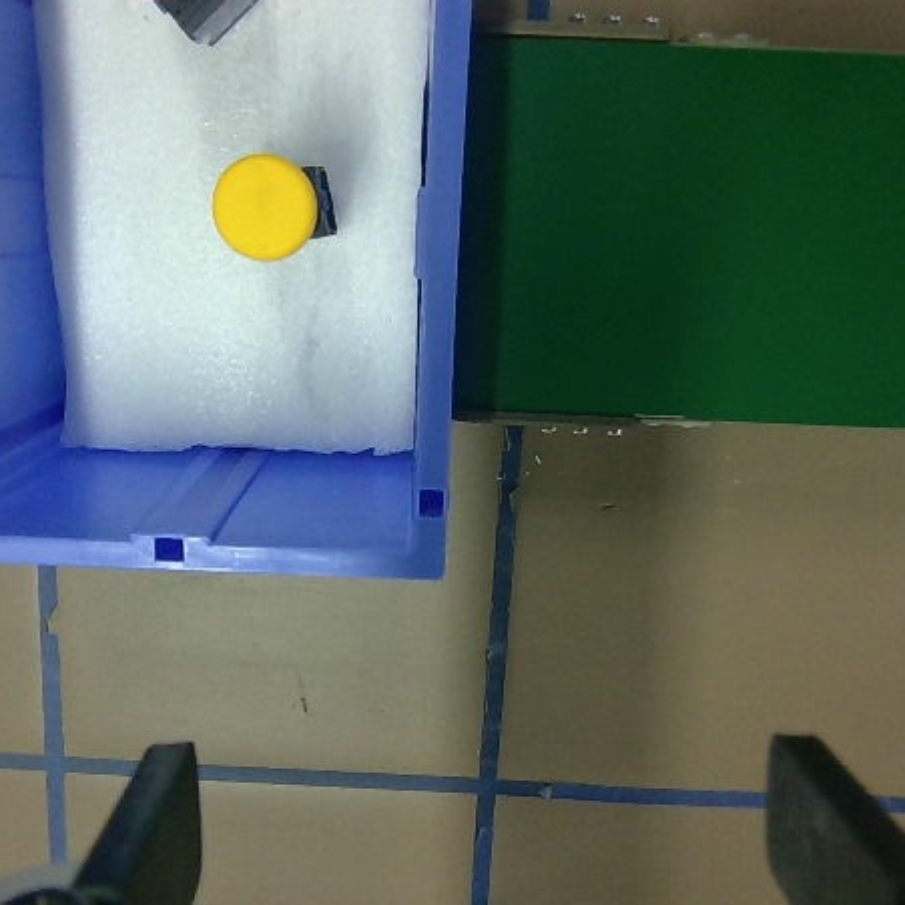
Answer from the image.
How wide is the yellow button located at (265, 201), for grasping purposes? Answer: 1.5 inches
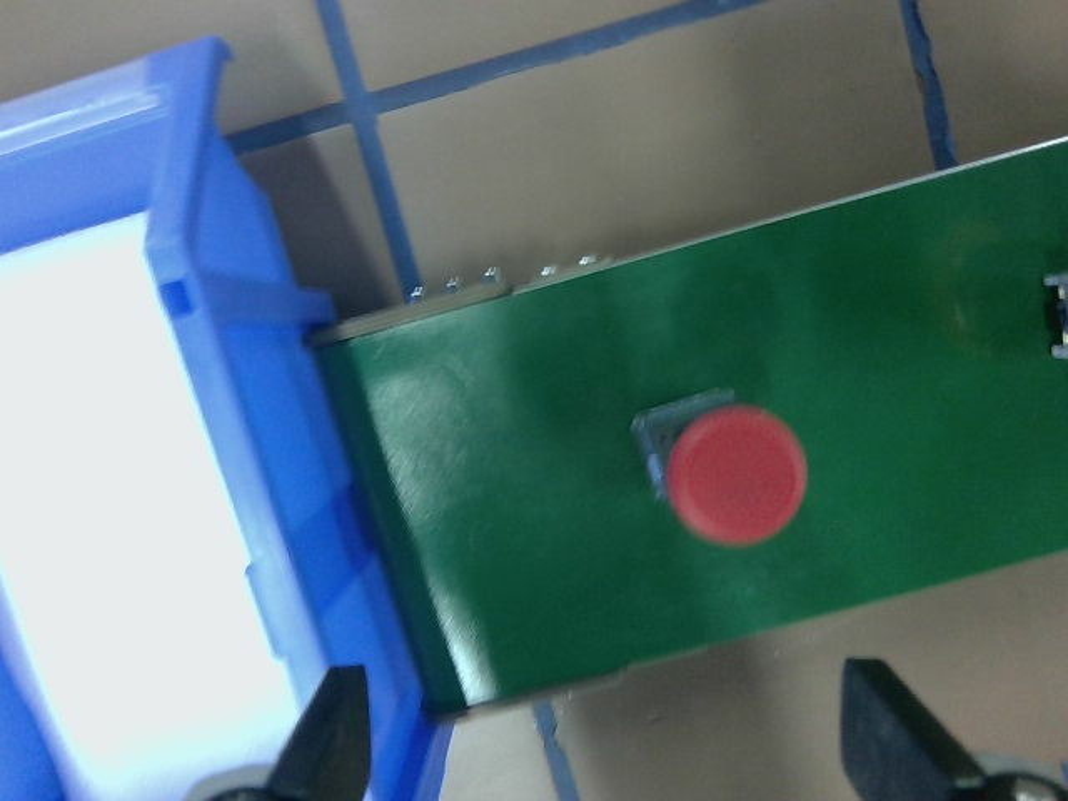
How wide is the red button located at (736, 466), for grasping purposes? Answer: 1.7 inches
